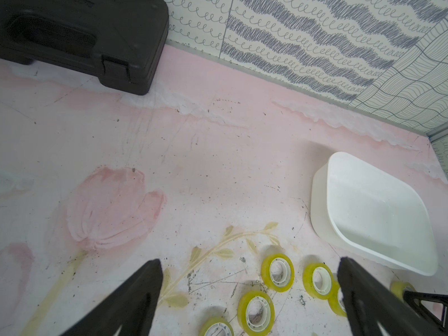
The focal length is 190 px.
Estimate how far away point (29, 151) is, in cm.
24.7
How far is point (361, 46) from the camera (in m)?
0.44
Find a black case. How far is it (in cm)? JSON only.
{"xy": [103, 39], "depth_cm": 27.9}
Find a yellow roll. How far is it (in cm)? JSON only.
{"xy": [252, 299], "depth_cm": 25.7}
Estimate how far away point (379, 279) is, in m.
0.36
